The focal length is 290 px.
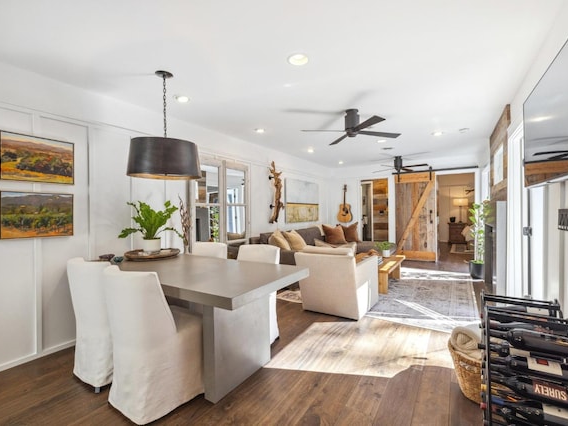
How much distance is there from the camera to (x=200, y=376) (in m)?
2.02

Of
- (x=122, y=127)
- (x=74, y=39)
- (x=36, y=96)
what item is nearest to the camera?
(x=74, y=39)

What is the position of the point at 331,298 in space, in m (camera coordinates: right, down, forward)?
(0.56, 1.00, 3.35)

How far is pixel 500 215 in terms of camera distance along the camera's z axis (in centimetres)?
347

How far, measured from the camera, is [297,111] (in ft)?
11.7

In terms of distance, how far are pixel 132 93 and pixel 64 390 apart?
2.72 metres

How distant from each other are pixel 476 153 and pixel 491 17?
17.8ft

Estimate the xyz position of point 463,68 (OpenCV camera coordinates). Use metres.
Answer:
(1.59, -1.28, 2.50)

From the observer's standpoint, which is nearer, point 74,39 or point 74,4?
point 74,4

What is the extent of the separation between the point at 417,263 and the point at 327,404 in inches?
222

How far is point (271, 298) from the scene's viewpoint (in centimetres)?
278

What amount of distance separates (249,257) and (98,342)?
4.51 ft

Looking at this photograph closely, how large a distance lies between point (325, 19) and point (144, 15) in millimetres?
1154

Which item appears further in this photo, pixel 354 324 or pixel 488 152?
pixel 488 152

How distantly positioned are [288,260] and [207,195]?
5.15 feet

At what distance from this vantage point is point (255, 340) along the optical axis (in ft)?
7.56

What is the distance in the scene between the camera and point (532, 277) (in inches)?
98.7

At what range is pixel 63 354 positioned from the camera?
272cm

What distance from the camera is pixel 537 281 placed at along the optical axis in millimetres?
2397

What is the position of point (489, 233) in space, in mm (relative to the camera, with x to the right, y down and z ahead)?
(3213, 319, 4396)

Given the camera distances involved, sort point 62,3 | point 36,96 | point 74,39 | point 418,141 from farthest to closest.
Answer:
point 418,141 → point 36,96 → point 74,39 → point 62,3

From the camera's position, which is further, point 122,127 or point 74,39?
point 122,127

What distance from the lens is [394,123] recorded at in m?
4.07
